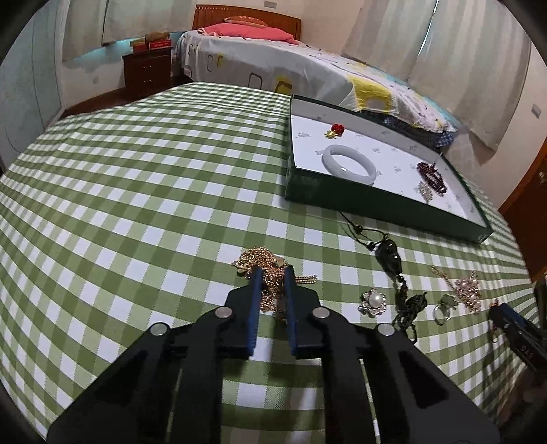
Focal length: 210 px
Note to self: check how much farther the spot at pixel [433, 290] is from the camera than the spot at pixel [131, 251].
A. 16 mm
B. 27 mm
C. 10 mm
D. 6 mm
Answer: B
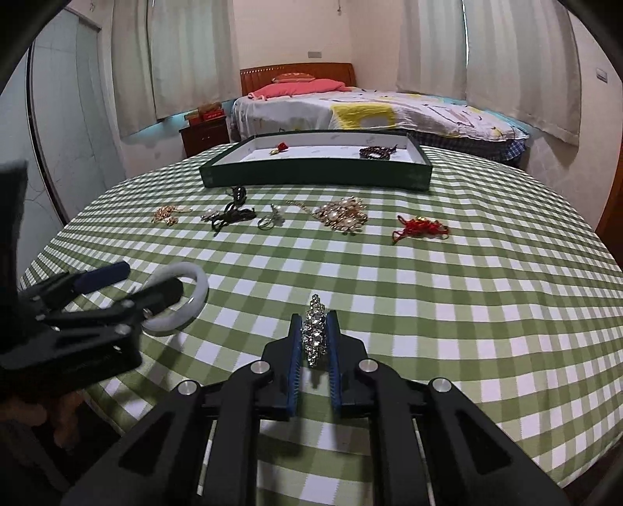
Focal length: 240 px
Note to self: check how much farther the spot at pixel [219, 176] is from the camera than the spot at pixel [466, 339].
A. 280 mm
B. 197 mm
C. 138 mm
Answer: B
